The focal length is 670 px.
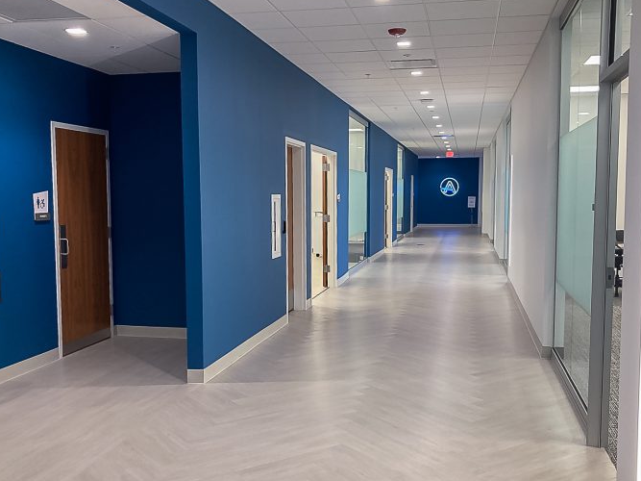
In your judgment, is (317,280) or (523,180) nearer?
(523,180)

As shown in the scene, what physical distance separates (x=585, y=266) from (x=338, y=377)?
6.90 ft

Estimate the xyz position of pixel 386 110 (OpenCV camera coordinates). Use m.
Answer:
(1.16, -2.29, 11.71)

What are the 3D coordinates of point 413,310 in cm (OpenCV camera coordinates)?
(117, 87, 831)

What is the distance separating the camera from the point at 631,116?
2.75m

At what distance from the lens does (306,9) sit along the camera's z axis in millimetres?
5340

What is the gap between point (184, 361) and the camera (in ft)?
19.5

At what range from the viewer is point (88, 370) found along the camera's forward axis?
5.66 metres

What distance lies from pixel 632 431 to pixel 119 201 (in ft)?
18.5

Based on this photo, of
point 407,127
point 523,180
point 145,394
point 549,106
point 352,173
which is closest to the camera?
point 145,394

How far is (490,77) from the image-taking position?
848 cm

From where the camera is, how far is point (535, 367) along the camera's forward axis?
5.65m

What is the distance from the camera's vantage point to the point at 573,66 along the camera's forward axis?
17.4 feet

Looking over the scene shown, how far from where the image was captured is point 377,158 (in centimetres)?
1461

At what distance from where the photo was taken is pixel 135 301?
7.09 m

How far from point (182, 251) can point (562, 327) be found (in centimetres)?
380

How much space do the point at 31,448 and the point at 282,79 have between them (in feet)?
15.2

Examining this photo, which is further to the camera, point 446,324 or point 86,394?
point 446,324

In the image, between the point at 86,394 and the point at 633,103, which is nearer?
the point at 633,103

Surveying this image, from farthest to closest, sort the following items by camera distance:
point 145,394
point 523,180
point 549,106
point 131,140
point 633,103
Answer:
point 523,180 → point 131,140 → point 549,106 → point 145,394 → point 633,103

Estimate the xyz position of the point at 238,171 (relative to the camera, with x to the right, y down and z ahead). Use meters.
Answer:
(-0.73, -0.62, 6.01)

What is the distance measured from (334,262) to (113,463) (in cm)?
678

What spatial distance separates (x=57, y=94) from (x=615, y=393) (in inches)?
209
